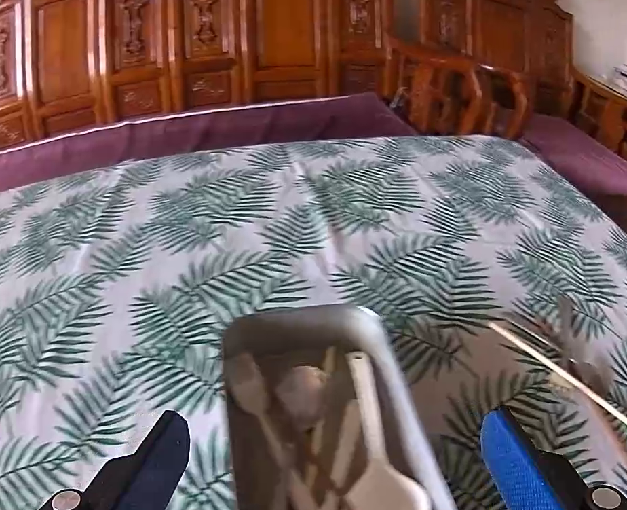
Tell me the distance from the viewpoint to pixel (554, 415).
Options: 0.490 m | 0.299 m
0.299 m
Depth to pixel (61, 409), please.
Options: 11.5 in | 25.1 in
11.5 in
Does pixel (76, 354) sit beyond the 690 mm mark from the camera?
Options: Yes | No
No
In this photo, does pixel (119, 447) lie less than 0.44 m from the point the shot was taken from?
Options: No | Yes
Yes
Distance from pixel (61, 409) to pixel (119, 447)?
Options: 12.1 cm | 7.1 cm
7.1 cm
